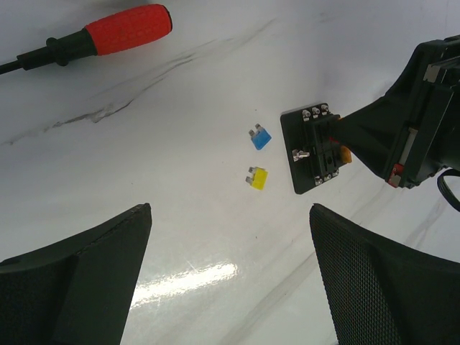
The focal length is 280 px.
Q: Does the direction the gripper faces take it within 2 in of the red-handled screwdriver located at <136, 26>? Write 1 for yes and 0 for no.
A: 0
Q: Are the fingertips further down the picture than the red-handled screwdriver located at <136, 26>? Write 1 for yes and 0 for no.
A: 1.
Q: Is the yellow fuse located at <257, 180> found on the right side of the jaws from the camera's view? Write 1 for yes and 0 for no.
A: 1
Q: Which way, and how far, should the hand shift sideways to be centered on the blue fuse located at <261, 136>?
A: Roughly 1.4 in right for the blue fuse located at <261, 136>.
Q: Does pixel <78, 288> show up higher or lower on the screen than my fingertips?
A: In the photo, pixel <78, 288> appears lower than the fingertips.
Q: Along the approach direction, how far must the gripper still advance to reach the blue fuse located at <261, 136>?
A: 4.6 in along the approach axis.
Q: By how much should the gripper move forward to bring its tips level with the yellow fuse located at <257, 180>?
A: 3.3 in along the approach axis.
